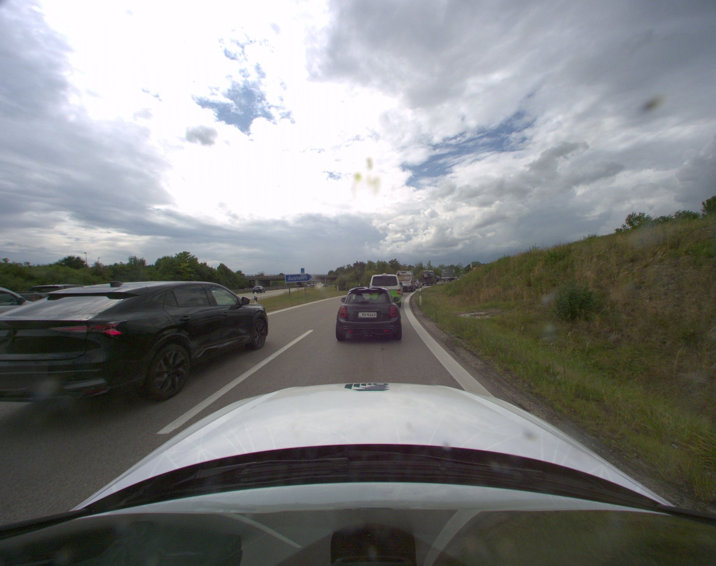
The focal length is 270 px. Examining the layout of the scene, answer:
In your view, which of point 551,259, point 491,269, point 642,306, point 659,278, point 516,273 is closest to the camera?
point 642,306

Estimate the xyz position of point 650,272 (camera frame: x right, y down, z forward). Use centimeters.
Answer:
(790, -25, 736)

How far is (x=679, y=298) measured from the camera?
610cm

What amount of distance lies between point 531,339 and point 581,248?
306 inches

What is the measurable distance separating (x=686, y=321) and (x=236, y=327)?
912cm

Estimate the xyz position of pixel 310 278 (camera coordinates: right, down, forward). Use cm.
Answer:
(-651, -29, 3288)

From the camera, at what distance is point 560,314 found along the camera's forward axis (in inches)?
324

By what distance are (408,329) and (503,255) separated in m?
16.6

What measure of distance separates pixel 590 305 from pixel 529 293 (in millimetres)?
3722

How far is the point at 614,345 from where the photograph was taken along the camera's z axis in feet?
20.0

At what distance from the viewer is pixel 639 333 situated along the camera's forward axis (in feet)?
19.9

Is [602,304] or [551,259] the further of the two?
[551,259]

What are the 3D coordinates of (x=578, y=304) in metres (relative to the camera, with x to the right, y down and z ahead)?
(6.53, 0.68, 8.11)

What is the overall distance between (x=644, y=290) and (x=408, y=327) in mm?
6507

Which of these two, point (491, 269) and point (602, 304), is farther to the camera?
point (491, 269)

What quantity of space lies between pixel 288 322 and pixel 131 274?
2498 inches

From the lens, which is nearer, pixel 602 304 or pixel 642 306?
pixel 642 306

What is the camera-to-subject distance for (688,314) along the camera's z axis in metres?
5.58

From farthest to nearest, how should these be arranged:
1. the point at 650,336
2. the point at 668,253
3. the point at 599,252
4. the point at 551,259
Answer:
the point at 551,259 → the point at 599,252 → the point at 668,253 → the point at 650,336

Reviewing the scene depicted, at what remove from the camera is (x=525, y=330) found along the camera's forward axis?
8571 mm

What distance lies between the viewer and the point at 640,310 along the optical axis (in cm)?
656

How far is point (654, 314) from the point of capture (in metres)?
6.17

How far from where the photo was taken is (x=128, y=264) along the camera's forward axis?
5779 cm
